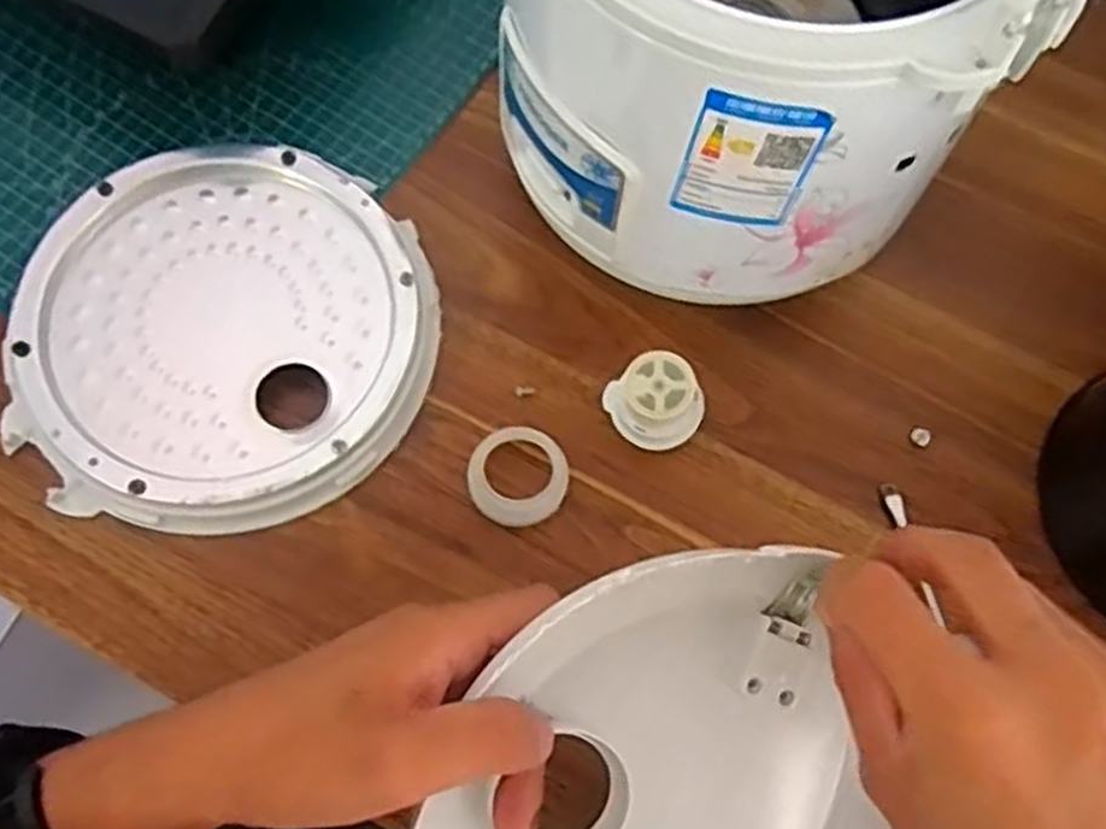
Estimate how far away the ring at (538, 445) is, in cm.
42.5
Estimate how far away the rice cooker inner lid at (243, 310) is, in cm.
43.8
